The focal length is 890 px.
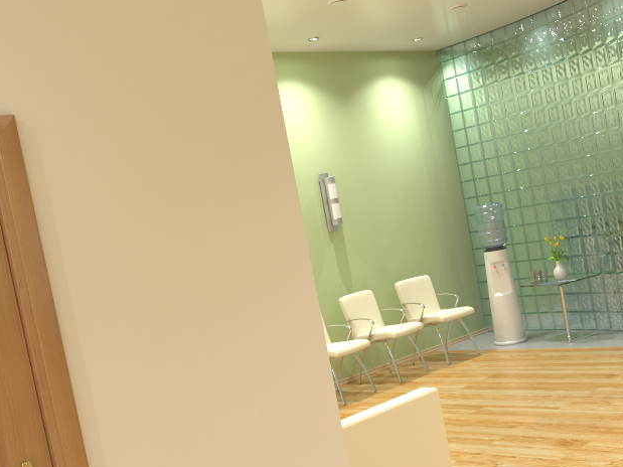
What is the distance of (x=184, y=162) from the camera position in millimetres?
3020

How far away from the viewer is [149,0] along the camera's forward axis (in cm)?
301

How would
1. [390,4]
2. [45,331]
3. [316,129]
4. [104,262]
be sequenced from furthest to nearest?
[316,129] → [390,4] → [104,262] → [45,331]

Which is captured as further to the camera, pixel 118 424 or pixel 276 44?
pixel 276 44

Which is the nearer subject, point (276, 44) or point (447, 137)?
point (276, 44)

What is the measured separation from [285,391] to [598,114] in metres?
6.50

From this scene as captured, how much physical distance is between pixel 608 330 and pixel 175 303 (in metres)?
7.14

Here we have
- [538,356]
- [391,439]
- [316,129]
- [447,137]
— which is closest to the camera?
[391,439]

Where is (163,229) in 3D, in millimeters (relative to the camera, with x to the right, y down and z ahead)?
(-482, -10, 2934)

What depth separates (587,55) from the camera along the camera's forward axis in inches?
345

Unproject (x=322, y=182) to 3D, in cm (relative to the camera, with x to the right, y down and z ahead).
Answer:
(11, -51, 900)

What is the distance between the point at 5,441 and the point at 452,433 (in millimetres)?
4276

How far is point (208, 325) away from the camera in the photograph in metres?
3.01

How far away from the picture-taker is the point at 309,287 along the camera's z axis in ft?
10.9

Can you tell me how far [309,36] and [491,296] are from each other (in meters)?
3.33

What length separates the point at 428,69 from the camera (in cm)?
1034

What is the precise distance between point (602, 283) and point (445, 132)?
2591 mm

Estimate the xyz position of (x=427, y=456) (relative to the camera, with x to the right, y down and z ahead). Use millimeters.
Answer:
(561, 1081, 4259)

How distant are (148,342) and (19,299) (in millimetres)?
444

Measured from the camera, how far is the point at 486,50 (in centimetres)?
996

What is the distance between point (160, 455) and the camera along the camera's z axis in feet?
9.27

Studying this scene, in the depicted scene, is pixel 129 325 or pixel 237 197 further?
pixel 237 197

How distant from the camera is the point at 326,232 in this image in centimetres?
901
